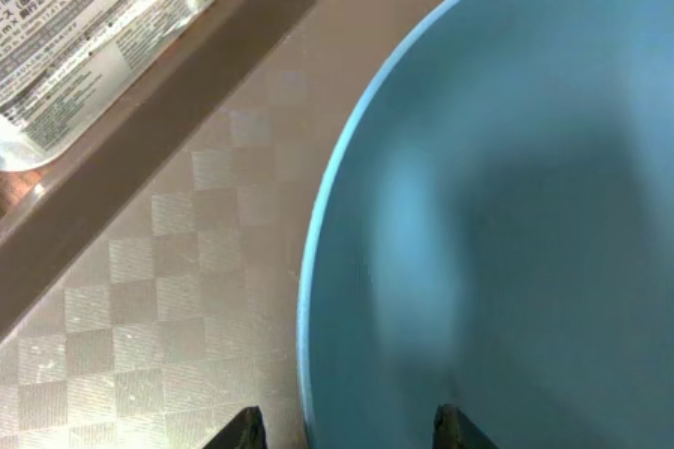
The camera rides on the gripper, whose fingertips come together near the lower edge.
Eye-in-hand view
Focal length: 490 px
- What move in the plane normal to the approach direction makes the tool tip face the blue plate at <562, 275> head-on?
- right by 6.7 cm; up by 0.8 cm
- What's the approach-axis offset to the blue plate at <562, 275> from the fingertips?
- 6.2 cm
